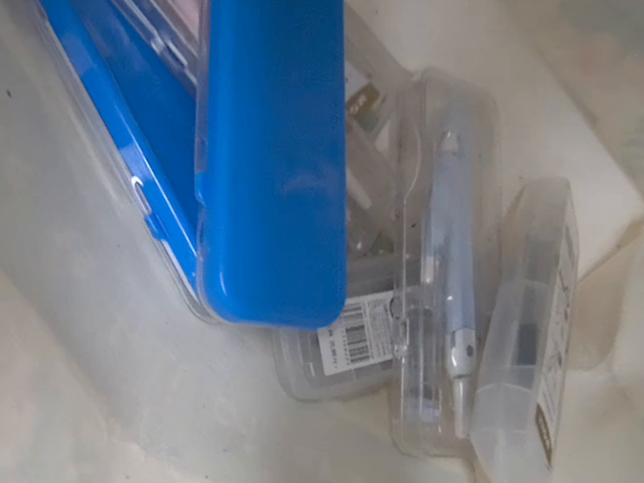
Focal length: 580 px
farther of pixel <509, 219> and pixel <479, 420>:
pixel <509, 219>
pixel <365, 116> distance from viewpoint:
254 millimeters
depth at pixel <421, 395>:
223 millimeters
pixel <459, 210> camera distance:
244 millimeters
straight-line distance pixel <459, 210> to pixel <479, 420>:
79 millimeters
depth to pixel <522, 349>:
210 millimeters
